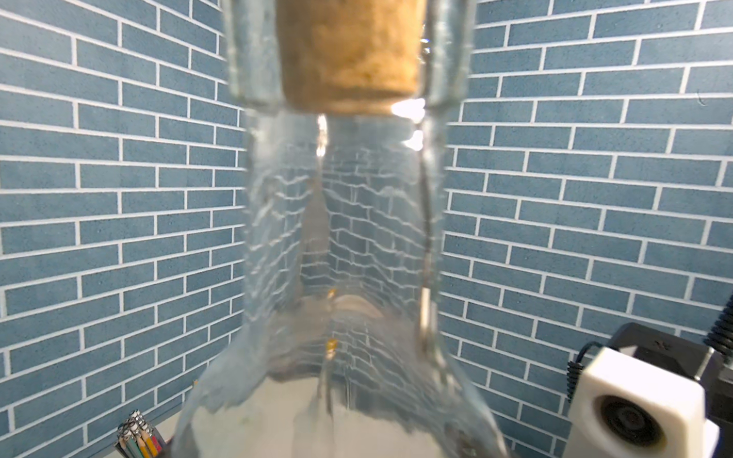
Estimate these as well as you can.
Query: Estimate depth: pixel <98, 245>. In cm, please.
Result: Pixel <98, 245> sits about 52.1 cm away.
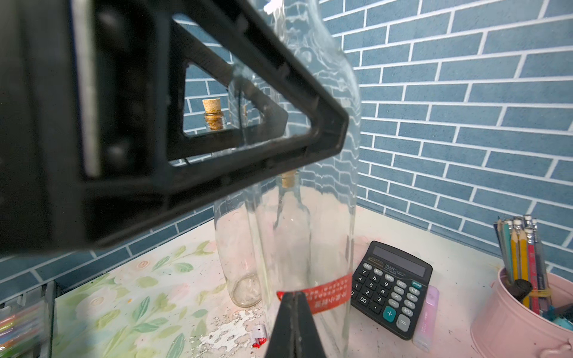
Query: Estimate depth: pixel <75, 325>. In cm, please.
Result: Pixel <75, 325> sits about 37.1 cm away.
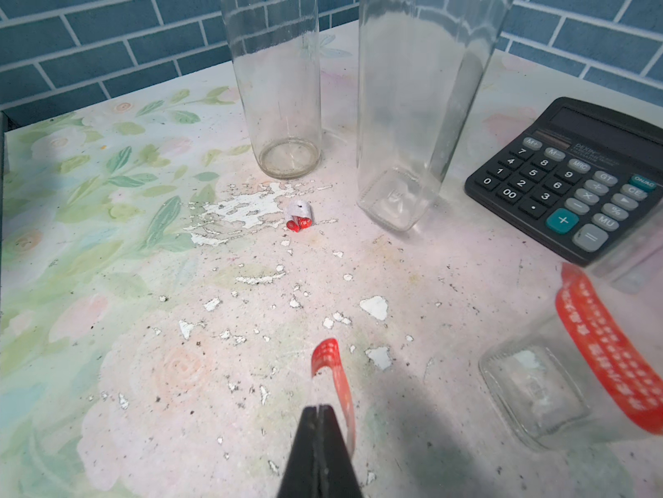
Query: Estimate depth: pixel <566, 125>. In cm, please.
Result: Pixel <566, 125> sits about 30.3 cm away.
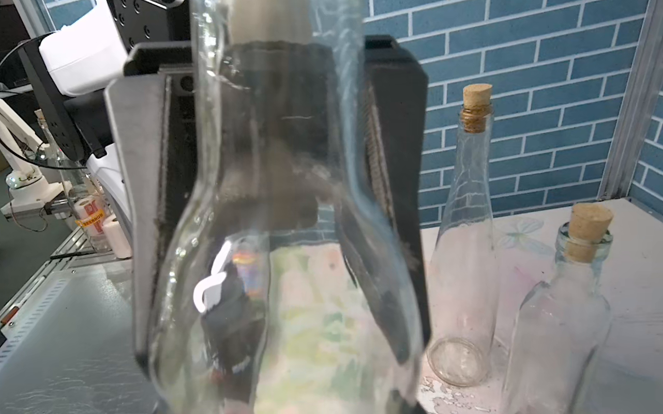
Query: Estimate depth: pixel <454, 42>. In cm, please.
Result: Pixel <454, 42> sits about 65.9 cm away.
